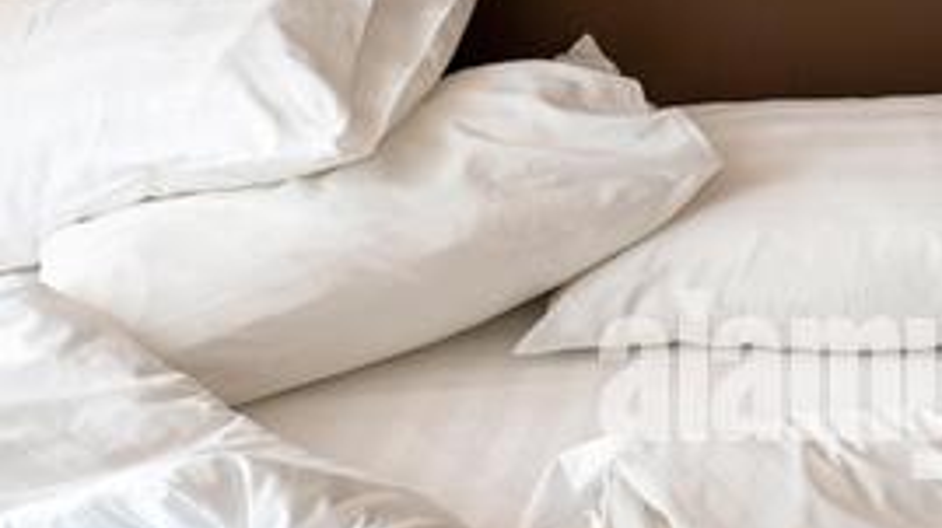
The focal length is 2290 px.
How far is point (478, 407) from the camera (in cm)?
230.9
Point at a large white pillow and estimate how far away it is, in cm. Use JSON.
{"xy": [393, 229], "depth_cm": 225.6}
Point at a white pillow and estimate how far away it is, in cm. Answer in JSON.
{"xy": [898, 239], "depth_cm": 230.2}
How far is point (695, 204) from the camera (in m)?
2.39
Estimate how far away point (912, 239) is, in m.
2.30
